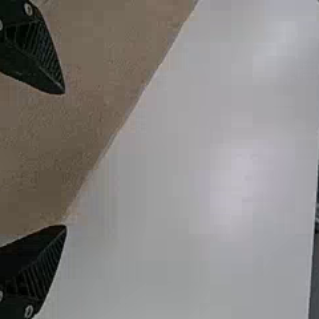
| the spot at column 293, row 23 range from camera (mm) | 721 |
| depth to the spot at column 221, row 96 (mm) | 485 |
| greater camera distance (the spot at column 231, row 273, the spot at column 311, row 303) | spot at column 311, row 303 |
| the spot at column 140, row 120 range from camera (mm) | 387 |
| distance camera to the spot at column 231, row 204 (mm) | 419 |
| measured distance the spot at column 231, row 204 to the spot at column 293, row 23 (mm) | 570 |
